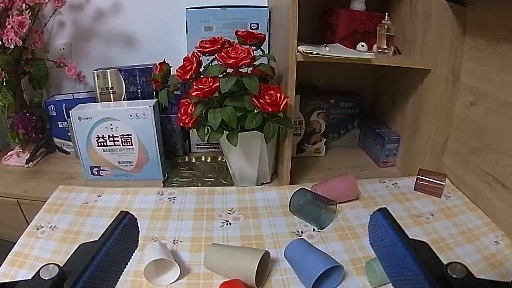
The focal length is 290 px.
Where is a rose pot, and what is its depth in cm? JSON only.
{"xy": [247, 155], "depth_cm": 75.0}
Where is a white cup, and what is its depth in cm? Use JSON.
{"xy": [160, 264], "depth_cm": 44.5}
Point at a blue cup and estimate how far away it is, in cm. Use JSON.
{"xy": [314, 267], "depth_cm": 41.9}
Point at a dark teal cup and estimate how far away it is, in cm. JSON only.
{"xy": [313, 207], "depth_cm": 59.8}
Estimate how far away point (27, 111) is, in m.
0.89
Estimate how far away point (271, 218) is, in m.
0.64
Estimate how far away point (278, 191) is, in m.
0.75
